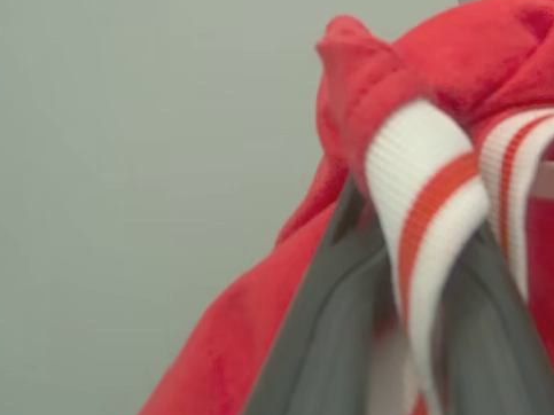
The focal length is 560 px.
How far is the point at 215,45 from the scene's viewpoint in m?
0.48

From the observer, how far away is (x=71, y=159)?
512 mm

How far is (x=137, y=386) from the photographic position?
629mm

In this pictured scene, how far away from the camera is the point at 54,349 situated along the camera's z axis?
1.947 ft

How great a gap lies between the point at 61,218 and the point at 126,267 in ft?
0.23

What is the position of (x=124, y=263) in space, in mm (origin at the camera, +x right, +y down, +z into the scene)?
(-134, 48, 553)

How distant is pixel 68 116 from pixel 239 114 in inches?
5.39

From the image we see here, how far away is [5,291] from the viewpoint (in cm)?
56.4

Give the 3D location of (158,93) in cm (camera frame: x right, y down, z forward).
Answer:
(-9.9, -9.8, 49.5)

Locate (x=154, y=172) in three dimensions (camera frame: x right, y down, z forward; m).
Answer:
(-0.106, -0.033, 0.525)

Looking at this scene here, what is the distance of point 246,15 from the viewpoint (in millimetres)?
473

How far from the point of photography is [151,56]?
47.8cm

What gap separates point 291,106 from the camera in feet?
1.69

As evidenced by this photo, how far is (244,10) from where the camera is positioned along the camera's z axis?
18.54 inches
